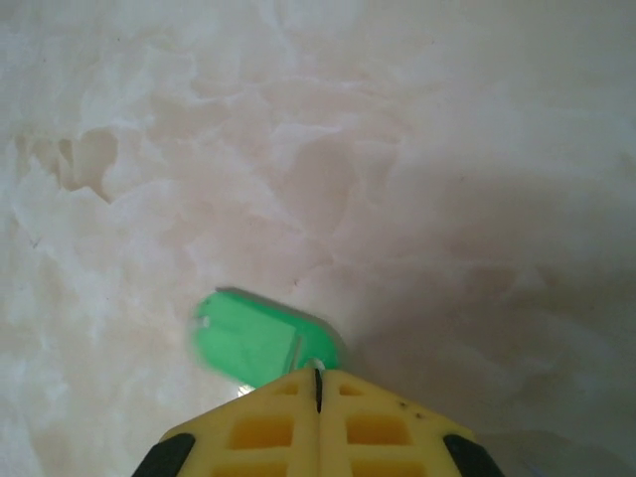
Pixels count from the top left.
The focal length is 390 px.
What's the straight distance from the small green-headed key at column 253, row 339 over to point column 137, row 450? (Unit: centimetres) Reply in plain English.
The vector from the small green-headed key at column 253, row 339 to point column 137, row 450 has a length of 6.3 cm.
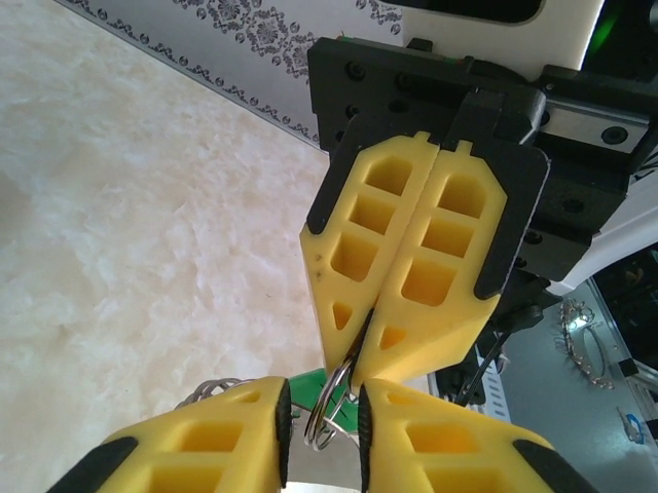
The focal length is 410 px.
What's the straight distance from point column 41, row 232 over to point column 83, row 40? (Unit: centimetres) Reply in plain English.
The vector from point column 41, row 232 to point column 83, row 40 has a length of 27.8 cm.
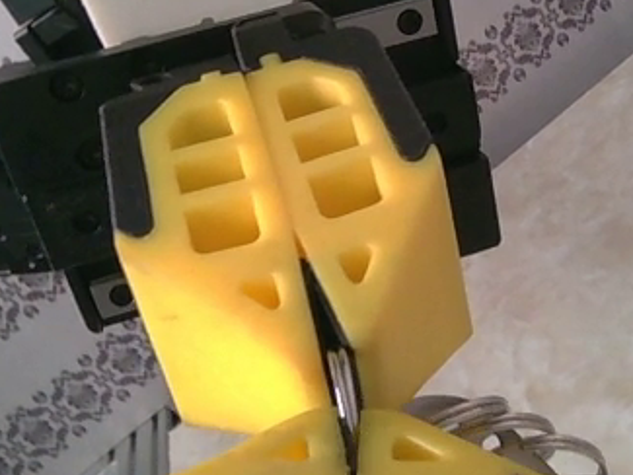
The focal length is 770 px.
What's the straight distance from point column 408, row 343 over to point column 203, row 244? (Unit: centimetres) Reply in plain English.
The vector from point column 408, row 343 to point column 203, row 244 has a length of 3.4 cm.
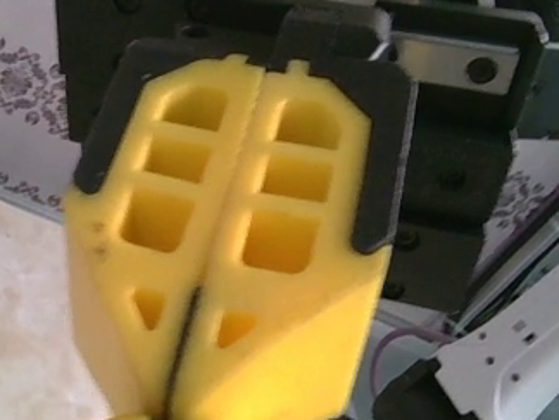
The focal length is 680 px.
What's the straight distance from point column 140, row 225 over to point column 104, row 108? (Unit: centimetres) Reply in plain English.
The vector from point column 140, row 225 to point column 104, row 108 has a length of 2.3 cm.
